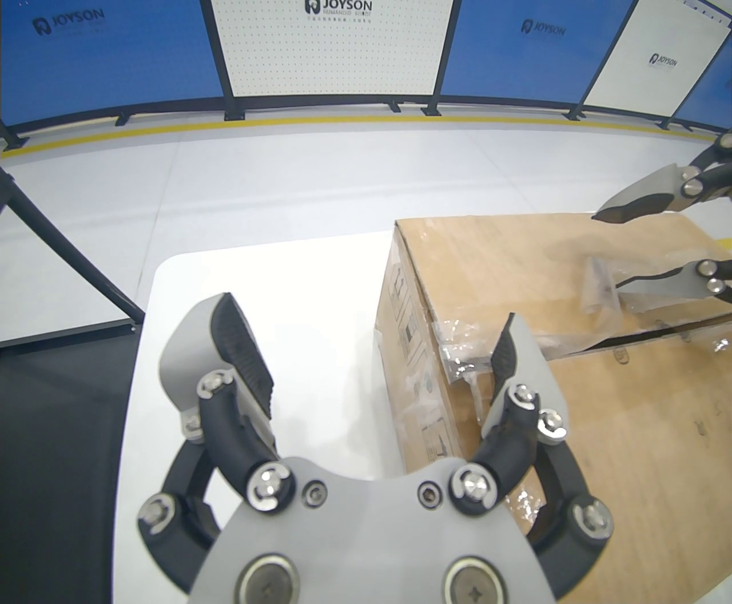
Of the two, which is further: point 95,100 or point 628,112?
point 628,112

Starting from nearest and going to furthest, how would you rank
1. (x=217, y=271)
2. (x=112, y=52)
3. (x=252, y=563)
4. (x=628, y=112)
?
1. (x=252, y=563)
2. (x=217, y=271)
3. (x=112, y=52)
4. (x=628, y=112)

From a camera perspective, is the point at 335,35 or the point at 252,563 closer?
the point at 252,563

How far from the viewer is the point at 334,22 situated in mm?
1545

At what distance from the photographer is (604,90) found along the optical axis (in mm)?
2259

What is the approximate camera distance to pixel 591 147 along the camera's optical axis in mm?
2110

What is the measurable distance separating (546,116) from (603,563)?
3.248 metres

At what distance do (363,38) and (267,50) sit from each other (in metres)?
0.610

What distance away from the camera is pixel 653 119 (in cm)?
260.1

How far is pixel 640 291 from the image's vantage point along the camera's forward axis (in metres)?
0.152

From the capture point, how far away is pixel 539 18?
171.5cm

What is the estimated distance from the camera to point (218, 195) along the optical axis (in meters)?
1.383

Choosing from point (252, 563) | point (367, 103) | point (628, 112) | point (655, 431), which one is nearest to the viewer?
point (252, 563)

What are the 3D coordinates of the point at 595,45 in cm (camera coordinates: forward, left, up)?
(191.0, -177.2, 205.2)

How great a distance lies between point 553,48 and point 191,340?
3039mm

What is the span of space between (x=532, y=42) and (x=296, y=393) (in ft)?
9.335

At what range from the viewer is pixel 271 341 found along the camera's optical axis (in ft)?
1.026

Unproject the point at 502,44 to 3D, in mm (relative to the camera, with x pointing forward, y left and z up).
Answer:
(1836, -930, 1862)

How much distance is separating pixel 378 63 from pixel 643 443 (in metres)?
2.379

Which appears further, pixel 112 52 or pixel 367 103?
pixel 367 103

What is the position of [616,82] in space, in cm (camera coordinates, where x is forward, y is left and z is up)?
(221.2, -220.9, 200.2)

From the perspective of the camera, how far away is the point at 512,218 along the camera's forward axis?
0.207m

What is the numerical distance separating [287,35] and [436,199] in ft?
4.440
